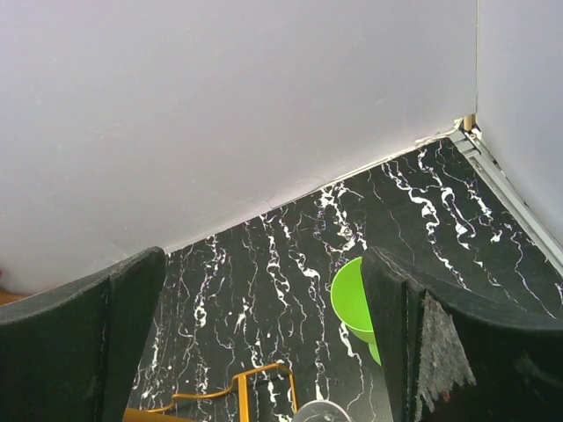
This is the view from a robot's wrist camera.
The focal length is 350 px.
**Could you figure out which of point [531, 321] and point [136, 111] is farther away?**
point [136, 111]

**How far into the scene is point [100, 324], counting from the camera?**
93 millimeters

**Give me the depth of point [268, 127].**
611 millimeters

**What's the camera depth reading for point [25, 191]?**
636 millimeters

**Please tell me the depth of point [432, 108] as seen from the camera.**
627 millimeters

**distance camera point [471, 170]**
575 millimeters

